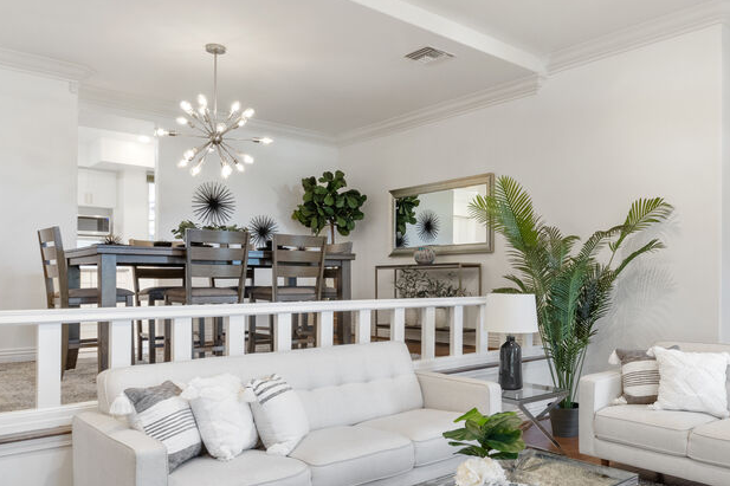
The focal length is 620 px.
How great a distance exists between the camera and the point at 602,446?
10.1 ft

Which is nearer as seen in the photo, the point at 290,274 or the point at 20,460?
the point at 20,460

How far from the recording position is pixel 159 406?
2.41 m

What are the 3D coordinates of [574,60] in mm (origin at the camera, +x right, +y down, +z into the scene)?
(1665, -1432, 4819)

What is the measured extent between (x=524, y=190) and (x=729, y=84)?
178 centimetres

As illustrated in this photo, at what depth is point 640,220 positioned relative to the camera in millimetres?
4177

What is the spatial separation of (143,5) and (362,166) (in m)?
3.47

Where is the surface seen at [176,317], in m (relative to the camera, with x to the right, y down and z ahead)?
(-0.88, 0.37, 3.10)

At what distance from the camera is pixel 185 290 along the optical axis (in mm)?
4241

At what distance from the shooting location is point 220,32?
457 cm

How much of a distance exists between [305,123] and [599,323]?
158 inches

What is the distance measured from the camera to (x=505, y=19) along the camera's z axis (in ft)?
14.4

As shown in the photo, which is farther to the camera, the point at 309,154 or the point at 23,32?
the point at 309,154

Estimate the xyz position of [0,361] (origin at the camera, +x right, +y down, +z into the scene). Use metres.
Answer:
(-2.80, 0.94, 5.19)

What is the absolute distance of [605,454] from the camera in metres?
3.07

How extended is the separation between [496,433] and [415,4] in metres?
3.15

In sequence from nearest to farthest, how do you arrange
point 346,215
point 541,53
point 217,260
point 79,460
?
point 79,460 → point 217,260 → point 541,53 → point 346,215

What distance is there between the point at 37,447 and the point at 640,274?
3.74 metres

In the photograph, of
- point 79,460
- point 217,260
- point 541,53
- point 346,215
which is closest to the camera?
point 79,460

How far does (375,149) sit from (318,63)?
2.10 meters

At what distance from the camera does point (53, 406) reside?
8.84 feet

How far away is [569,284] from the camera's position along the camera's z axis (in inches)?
161

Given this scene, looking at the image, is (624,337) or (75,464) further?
(624,337)
